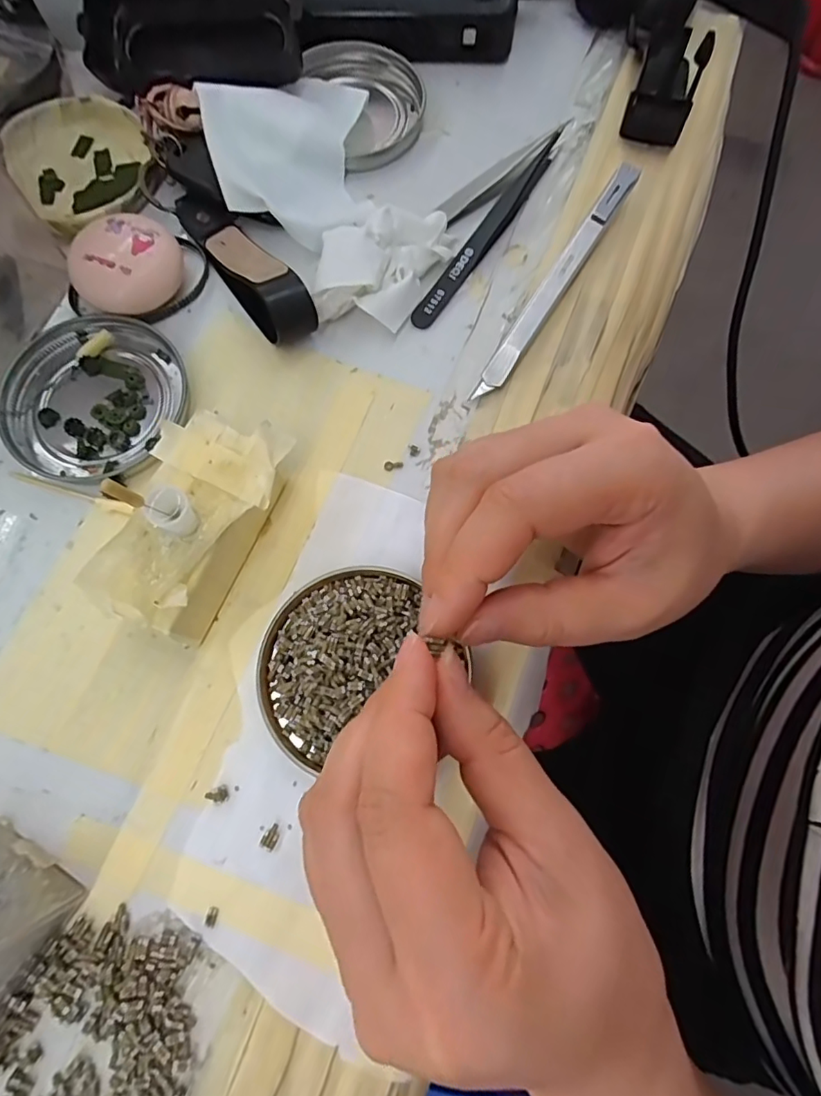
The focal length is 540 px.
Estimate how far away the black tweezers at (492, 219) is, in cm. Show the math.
Edges: (564, 126), (413, 326)
True size across the line of sight ≈ 12.3 cm
Size in pixels = sqrt((564 - 413)^2 + (326 - 126)^2) = 251 px
Distance = focal length * true size / size in pixels = 540 * 12.3 / 251 = 26.5 cm
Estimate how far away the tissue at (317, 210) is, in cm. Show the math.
Edges: (240, 86), (396, 332)
True size across the line of sight ≈ 14.1 cm
Size in pixels = sqrt((396 - 240)^2 + (332 - 86)^2) = 291 px
Distance = focal length * true size / size in pixels = 540 * 14.1 / 291 = 26.2 cm
